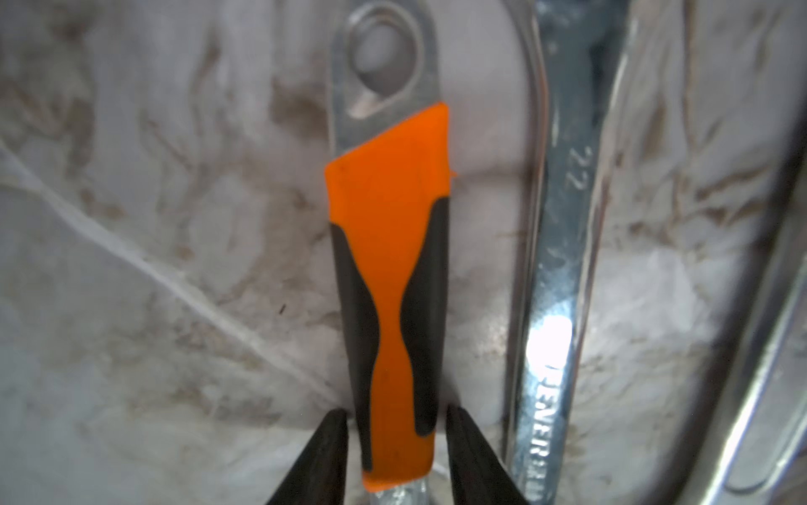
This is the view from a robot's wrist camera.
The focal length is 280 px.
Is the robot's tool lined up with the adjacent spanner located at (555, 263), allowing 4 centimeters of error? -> No
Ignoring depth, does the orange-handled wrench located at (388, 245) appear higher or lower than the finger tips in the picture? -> Higher
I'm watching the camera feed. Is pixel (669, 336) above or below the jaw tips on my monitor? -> Above
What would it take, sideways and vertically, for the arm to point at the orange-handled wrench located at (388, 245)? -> Left: 0.2 centimeters; up: 6.3 centimeters
